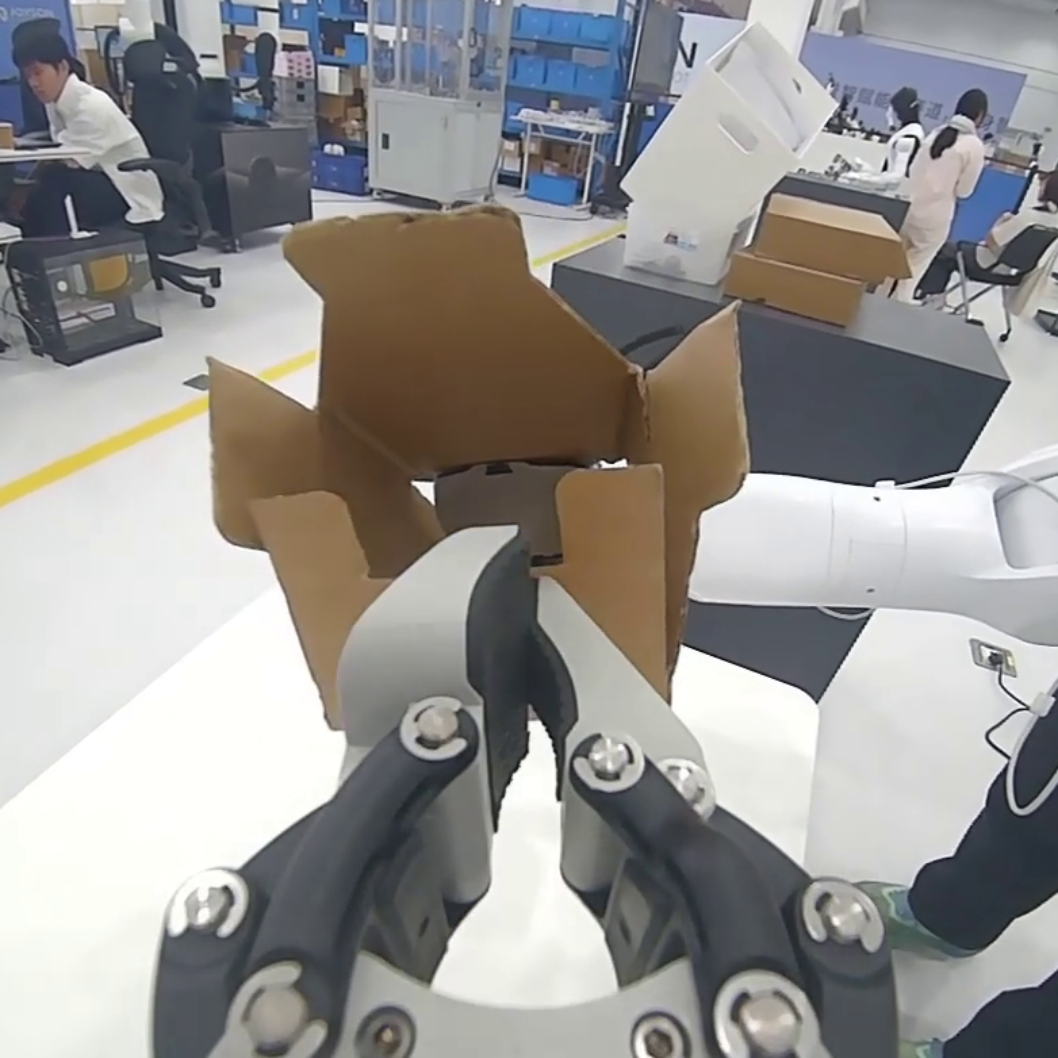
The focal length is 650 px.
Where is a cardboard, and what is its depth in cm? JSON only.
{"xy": [763, 282], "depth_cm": 104.2}
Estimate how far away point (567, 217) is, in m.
6.183
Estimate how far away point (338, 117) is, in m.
6.424
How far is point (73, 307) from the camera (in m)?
2.490
